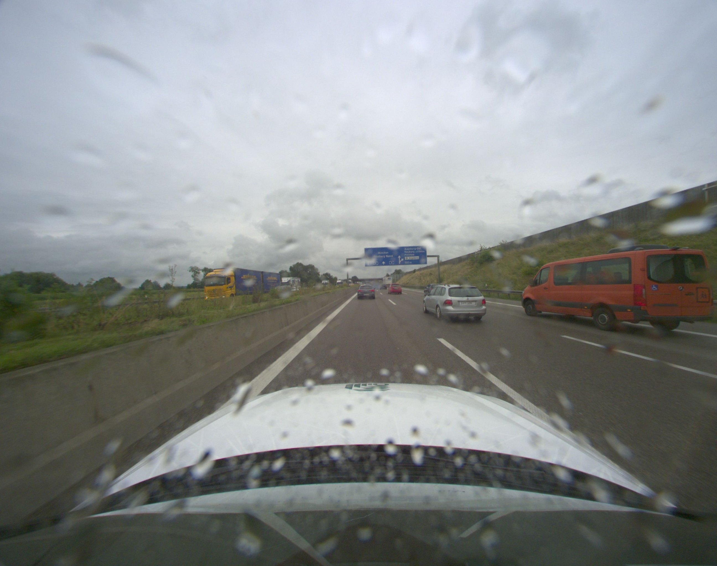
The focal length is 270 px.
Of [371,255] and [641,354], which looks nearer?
[641,354]

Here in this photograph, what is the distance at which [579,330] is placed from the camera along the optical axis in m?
8.20

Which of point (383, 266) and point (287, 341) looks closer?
point (287, 341)

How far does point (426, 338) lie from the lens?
7277mm

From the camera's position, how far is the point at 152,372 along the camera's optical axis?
9.90ft

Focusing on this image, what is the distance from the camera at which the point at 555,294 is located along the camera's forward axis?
405 inches

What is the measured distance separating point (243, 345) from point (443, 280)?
2400 inches

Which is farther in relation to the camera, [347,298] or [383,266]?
[383,266]

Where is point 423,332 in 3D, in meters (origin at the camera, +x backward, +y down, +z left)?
(-8.17, 1.54, -1.81)

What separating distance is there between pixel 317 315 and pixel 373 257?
162 feet

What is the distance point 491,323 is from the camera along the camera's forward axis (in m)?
9.65

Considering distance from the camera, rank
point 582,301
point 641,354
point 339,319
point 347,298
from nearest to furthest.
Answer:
point 641,354 < point 582,301 < point 339,319 < point 347,298

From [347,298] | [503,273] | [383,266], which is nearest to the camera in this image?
[347,298]

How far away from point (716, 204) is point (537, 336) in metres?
24.6

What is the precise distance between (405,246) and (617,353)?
2220 inches

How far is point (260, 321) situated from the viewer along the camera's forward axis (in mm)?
6106

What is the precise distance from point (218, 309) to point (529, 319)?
438 inches

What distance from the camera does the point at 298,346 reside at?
6622 mm

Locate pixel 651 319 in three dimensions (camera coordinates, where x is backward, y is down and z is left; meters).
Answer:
(-6.82, 0.96, -7.32)

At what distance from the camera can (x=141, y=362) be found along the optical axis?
9.50 feet

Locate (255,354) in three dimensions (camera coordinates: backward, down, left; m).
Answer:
(-5.49, 1.48, 2.21)

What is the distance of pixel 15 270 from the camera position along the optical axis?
325 centimetres

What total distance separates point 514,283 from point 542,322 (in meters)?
24.6
